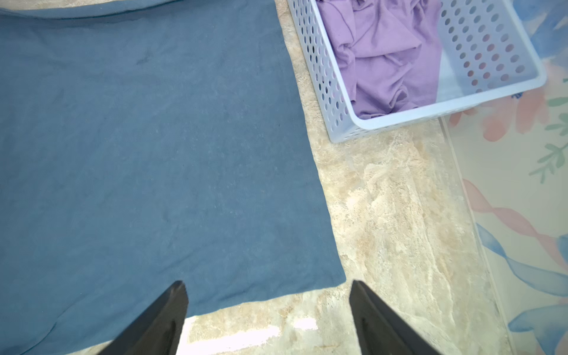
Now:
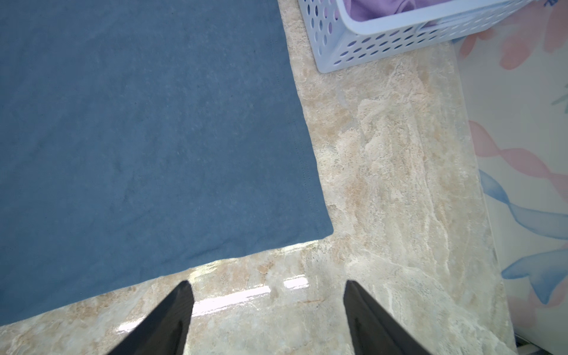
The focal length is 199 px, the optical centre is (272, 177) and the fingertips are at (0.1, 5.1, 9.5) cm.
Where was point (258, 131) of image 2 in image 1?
[281, 189]
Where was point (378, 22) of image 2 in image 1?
[377, 120]
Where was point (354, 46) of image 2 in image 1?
[359, 129]
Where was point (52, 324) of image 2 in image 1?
out of view
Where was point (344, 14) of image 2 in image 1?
[352, 114]
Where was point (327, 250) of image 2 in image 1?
[341, 297]
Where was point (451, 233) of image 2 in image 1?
[453, 285]
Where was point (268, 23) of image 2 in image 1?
[290, 103]
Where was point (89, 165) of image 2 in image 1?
[143, 215]
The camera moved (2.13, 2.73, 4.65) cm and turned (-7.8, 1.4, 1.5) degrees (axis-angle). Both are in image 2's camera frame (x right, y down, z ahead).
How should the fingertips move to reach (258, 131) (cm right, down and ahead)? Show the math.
In image 1: (281, 189)
Lens distortion: small, but non-square pixels can throw off triangulation
Depth ≈ 22.9 cm
Right of the camera ≈ -1.7 cm
Down from the camera ≈ -5.0 cm
From the fingertips = (right, down, depth) - fingertips = (-1.7, -5.0, 22.9) - (0.1, 5.1, 9.5) = (-1.8, -10.1, 13.4) cm
Would closing now pinch that exact spot? no
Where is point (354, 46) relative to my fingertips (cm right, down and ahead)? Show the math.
In image 1: (359, 129)
Lens distortion: small, but non-square pixels can throw off triangulation
Depth ≈ 19.0 cm
Right of the camera ≈ 7.8 cm
Down from the camera ≈ -11.7 cm
From the fingertips = (right, down, depth) - fingertips = (7.8, -11.7, 19.0) - (0.1, 5.1, 9.5) = (7.7, -16.8, 9.5) cm
Would closing now pinch that exact spot? no
